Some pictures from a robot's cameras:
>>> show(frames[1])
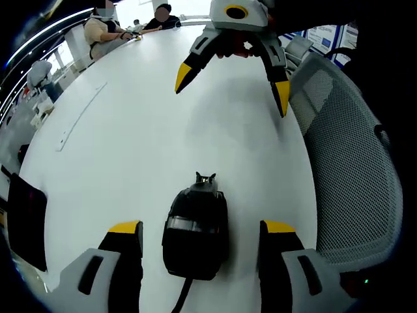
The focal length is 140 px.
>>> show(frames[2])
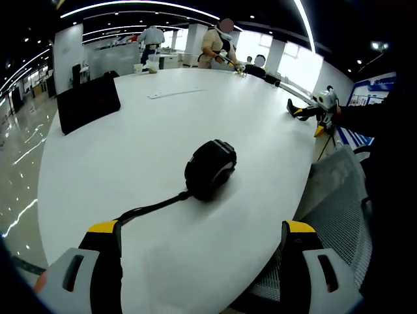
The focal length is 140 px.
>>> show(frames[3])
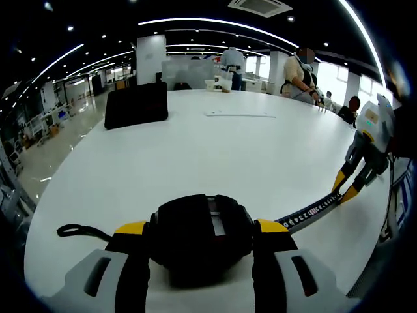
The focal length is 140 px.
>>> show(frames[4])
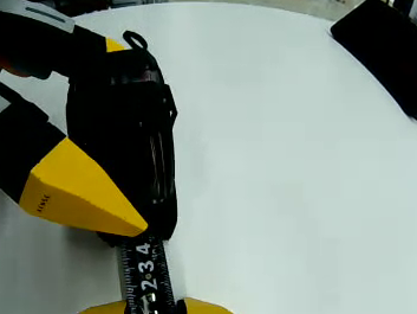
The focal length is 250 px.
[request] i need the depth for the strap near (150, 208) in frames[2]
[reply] 19.1 cm
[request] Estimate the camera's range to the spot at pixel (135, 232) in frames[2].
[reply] 16.2 cm
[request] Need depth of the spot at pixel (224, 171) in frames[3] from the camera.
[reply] 23.9 cm
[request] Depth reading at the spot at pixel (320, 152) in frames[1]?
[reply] 21.0 cm
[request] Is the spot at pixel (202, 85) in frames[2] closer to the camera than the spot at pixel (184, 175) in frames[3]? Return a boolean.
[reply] false
